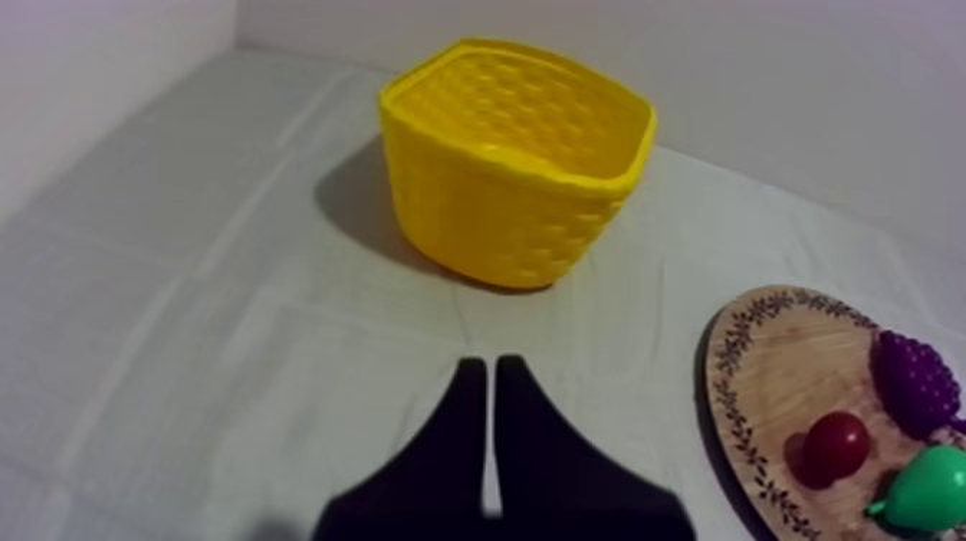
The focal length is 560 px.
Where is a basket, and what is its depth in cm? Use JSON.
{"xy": [503, 189], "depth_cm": 35.5}
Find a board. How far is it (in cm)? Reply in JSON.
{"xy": [778, 376], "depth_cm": 40.7}
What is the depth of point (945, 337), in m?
0.517
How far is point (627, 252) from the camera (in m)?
0.513
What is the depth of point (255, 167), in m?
0.495
